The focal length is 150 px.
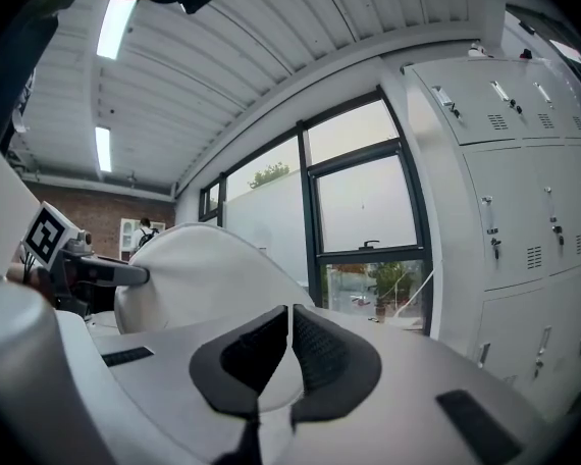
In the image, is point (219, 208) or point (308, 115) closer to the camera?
point (308, 115)

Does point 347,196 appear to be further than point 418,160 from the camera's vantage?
Yes

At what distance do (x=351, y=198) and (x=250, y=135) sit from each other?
1559mm

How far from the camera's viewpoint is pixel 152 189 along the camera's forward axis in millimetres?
2987

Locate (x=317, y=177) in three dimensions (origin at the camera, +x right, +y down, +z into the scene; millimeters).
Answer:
(274, -552, 1491)

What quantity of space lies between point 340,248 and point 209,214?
2.609m

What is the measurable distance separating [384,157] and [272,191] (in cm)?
130.3

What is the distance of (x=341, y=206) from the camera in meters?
1.334

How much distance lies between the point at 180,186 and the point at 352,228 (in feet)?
12.589

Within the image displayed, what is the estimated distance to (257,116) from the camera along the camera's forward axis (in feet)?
5.257

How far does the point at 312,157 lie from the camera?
1.589m

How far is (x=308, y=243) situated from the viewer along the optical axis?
143.3 centimetres

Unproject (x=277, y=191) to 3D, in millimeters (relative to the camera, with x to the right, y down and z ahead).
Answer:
(-157, -507, 1846)

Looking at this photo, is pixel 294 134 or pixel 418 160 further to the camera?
pixel 294 134

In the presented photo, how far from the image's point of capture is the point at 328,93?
48.39 inches

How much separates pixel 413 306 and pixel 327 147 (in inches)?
65.99

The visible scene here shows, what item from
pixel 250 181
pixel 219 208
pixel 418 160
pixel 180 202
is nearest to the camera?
pixel 418 160

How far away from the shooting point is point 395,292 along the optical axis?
3.425 feet

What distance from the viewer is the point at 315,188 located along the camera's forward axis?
4.869ft

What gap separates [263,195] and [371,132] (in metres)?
1.455

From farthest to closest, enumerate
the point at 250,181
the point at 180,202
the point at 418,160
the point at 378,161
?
the point at 180,202 → the point at 250,181 → the point at 378,161 → the point at 418,160

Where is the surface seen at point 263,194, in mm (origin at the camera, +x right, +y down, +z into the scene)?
(-361, -510, 2000)

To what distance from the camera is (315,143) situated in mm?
1579
